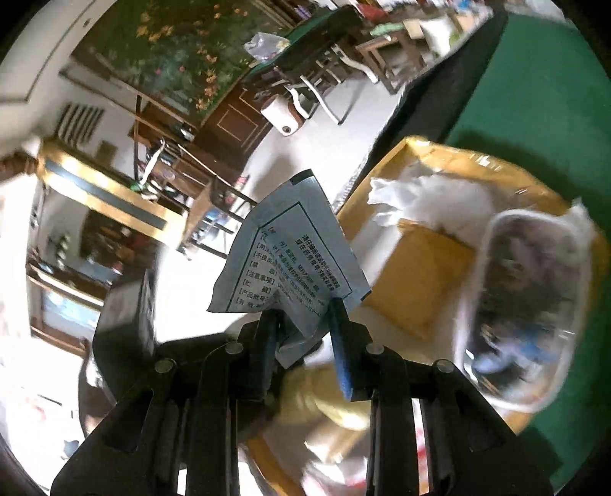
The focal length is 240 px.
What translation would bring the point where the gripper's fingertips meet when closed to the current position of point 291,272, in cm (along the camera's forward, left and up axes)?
(-1.4, 0.6, 2.5)

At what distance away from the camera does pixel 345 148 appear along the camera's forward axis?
148.7cm

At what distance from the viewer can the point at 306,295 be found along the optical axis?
120 millimetres

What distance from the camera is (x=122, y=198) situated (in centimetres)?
220.0

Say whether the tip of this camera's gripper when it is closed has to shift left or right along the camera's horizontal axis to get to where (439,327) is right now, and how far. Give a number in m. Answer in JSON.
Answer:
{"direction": "right", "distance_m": 0.081}

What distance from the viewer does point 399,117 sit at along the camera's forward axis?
0.212 metres

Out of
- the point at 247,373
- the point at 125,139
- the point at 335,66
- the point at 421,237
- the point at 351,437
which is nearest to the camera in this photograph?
the point at 247,373

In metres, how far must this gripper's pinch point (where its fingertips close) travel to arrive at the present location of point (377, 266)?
0.083

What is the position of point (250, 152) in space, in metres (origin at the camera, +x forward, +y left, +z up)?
(2.622, 0.619, 1.177)

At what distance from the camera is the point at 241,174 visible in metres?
2.528

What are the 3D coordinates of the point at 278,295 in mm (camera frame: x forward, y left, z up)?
(119, 12, -23)

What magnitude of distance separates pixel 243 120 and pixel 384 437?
2.908 m

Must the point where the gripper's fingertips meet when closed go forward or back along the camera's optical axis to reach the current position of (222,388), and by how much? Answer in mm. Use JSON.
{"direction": "back", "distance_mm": 70}

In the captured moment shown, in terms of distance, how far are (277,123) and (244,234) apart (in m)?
2.331

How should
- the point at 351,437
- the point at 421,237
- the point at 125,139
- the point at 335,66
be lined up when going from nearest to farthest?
the point at 351,437, the point at 421,237, the point at 335,66, the point at 125,139

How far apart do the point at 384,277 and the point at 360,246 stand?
1.85 inches

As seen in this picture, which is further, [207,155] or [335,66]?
[207,155]

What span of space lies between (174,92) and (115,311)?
2972 millimetres

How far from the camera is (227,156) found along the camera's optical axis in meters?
2.517

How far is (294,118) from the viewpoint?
2019mm

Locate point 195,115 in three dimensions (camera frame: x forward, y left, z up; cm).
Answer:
(222.3, 124.2, 157.0)

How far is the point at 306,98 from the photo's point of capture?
6.810 feet

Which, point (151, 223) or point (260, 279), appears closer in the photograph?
point (260, 279)

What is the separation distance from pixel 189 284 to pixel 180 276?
1.415 feet

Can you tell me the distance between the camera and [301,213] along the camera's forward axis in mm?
107

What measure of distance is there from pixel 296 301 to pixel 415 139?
0.142 m

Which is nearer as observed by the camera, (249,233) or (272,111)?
(249,233)
